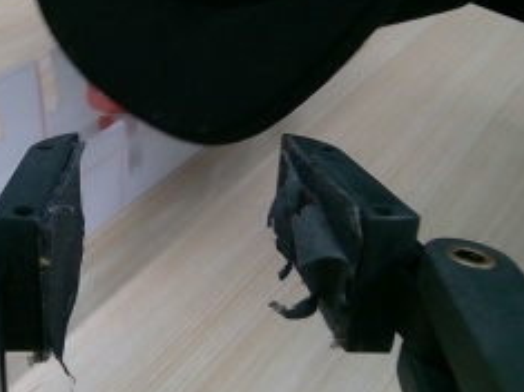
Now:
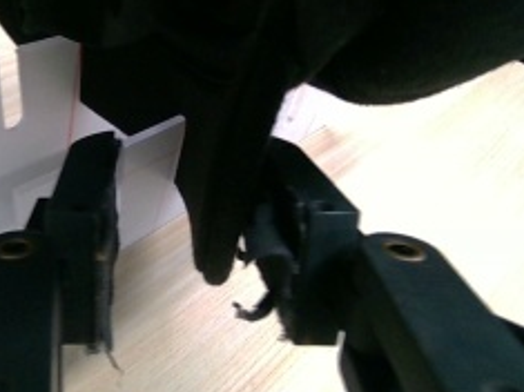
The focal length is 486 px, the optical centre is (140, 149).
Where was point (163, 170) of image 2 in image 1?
[118, 163]
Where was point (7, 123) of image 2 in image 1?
out of view
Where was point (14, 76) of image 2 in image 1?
out of view
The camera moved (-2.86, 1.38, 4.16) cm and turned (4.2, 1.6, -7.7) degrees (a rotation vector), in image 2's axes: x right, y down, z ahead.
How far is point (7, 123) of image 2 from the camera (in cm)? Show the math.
Match in image 1: out of view, so can't triangulate
Depth by eye ≈ 20.3 cm
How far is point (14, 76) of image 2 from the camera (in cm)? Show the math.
Match in image 1: out of view, so can't triangulate
Depth by eye ≈ 19.6 cm
